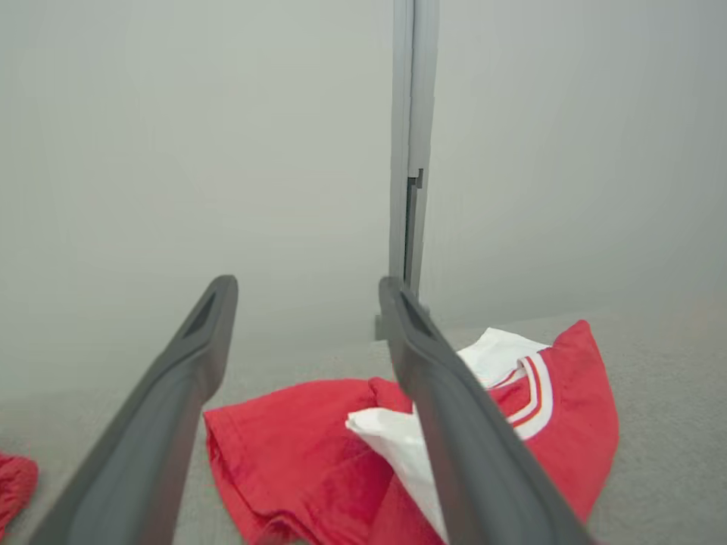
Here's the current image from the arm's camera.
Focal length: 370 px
Q: Depth-wise, which is further back, pixel (104,241) or pixel (256,320)? Reply in plain English.
A: Pixel (256,320) is deeper.
Q: Estimate depth: pixel (646,139). Reply in plain English.
A: Maybe 71.9 cm.
Q: Is pixel (276,33) at less than 90 cm from the camera? (yes/no)
A: Yes
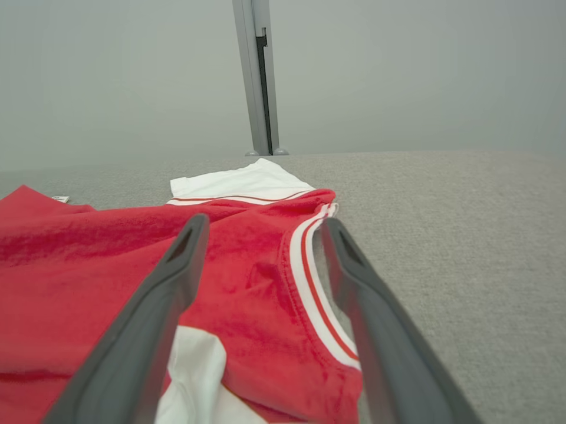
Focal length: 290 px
Q: Depth-wise, which is further back, pixel (231,327) or pixel (137,324)? Reply in plain English.
A: Pixel (231,327) is deeper.
Q: Estimate depth: pixel (458,166). Reply in plain English.
A: Maybe 33.9 cm.
Q: Is pixel (198,188) at less than 22 cm from the camera? (yes/no)
A: No
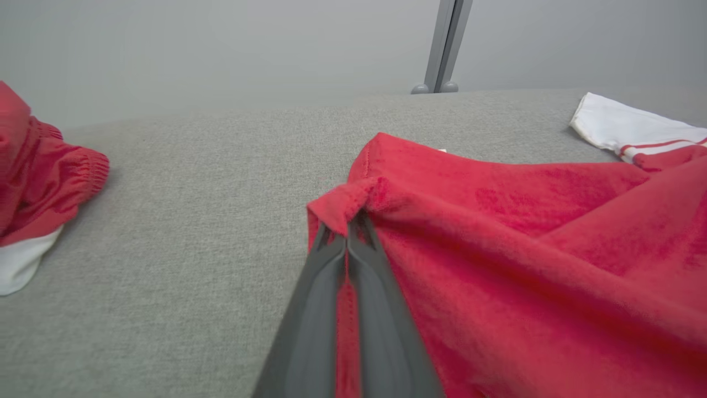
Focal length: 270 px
Q: Depth-wise, which is further back, pixel (644,137) or pixel (196,62)? Reply in plain English.
A: Pixel (196,62) is deeper.
Q: Estimate depth: pixel (149,328). Reply in plain English.
A: Maybe 12.8 cm.
Q: Is pixel (221,58) at less than 130 cm from the camera? (yes/no)
A: Yes
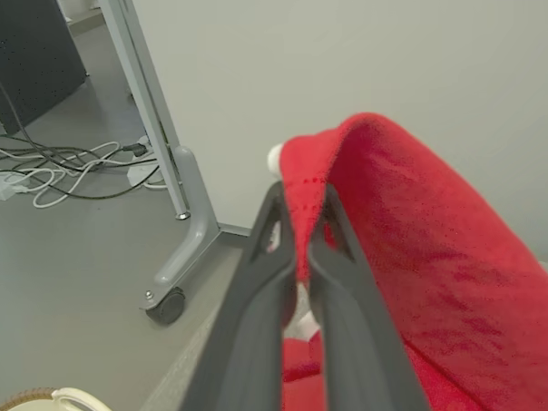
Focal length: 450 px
Q: Depth-wise, which is further back, pixel (508,189) or pixel (75,77)? Reply in plain English.
A: Pixel (75,77) is deeper.
Q: Estimate depth: pixel (112,332). Reply in plain English.
A: Maybe 79.9 cm.
Q: Is pixel (42,14) at less than 85 cm from the camera? (yes/no)
A: No
